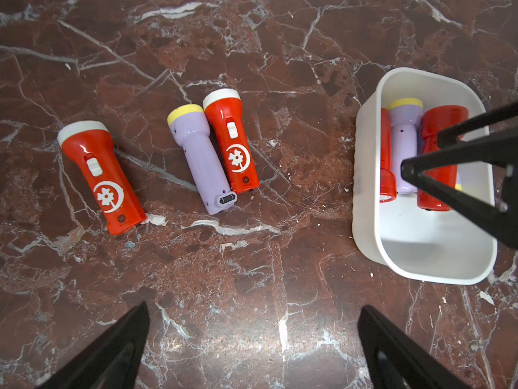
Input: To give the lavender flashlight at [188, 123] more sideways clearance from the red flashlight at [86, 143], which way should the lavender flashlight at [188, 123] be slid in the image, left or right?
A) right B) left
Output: A
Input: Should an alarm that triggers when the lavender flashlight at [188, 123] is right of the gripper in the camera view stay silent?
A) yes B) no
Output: A
